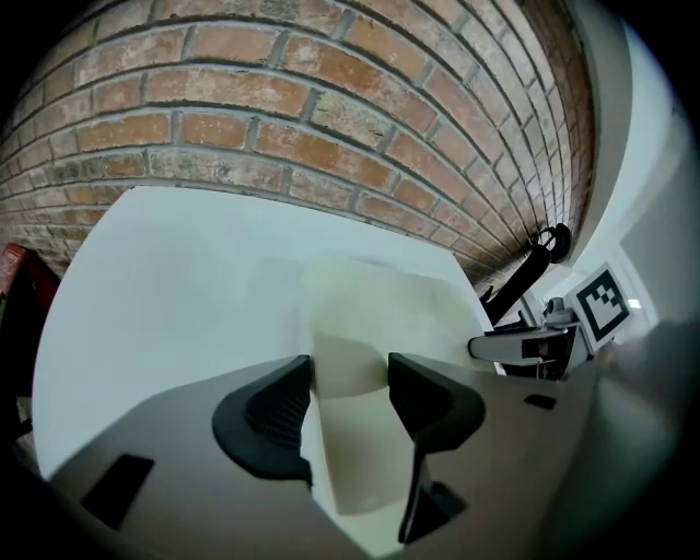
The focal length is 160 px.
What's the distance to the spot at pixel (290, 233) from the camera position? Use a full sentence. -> The distance from the camera to the spot at pixel (290, 233) is 240 mm.
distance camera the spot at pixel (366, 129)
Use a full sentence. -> The depth of the spot at pixel (366, 129) is 192 mm.
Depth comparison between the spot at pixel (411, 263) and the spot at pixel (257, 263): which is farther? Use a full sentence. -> In terms of distance to the camera, between the spot at pixel (411, 263) and the spot at pixel (257, 263) the larger belongs to the spot at pixel (411, 263).
